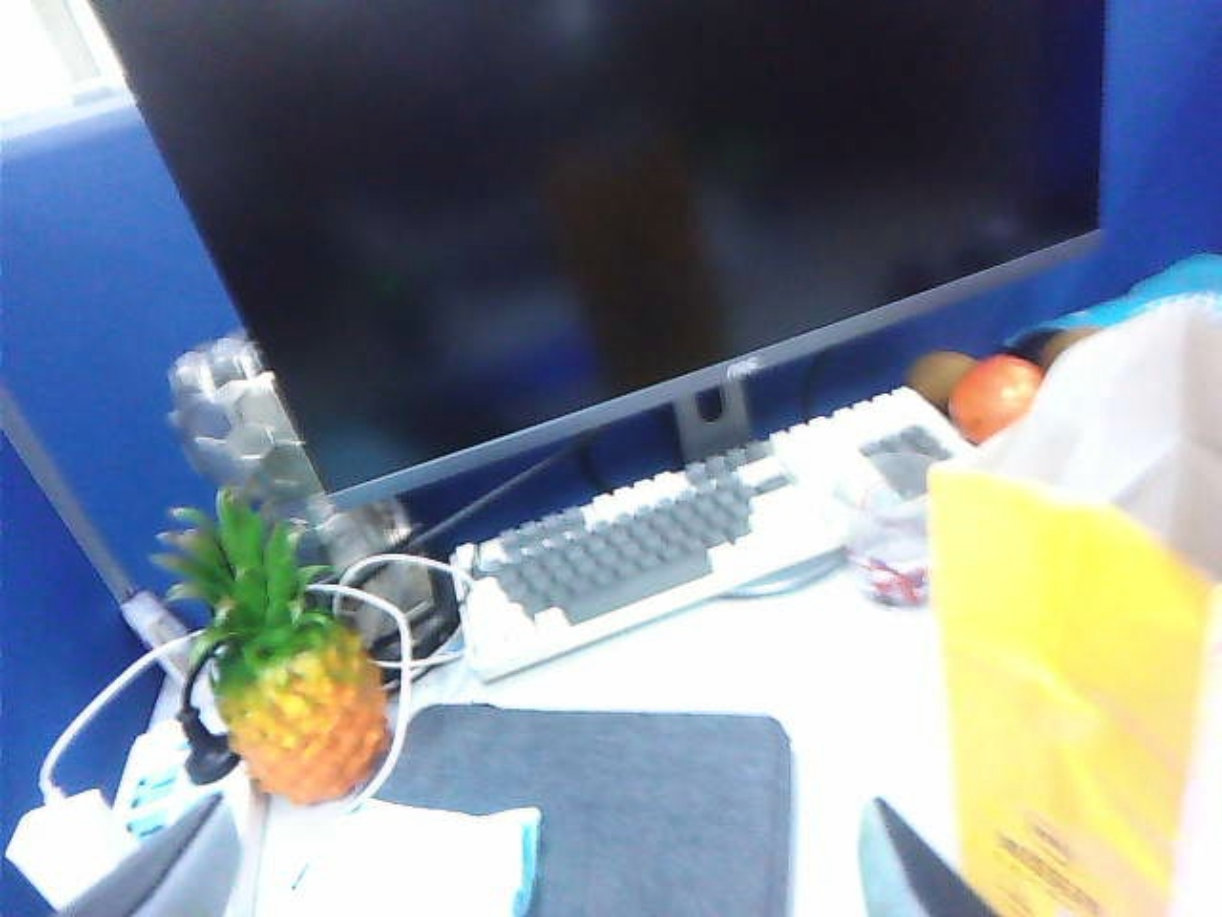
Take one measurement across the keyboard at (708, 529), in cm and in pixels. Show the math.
True size ≈ 43.0 cm
Endpoints: (462, 618), (960, 440)
Apparent size = √((960 - 462)² + (618 - 440)²) = 529 px
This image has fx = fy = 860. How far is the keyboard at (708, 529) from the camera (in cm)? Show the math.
Distance from the camera = focal length · true size / apparent size = 860 · 43.0 / 529 = 69.9 cm
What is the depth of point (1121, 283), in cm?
86.3
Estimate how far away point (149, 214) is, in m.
0.626
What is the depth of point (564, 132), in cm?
53.6
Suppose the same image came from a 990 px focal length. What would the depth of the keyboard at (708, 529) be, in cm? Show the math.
Distance from the camera = focal length · true size / apparent size = 990 · 43.0 / 529 = 80.5 cm
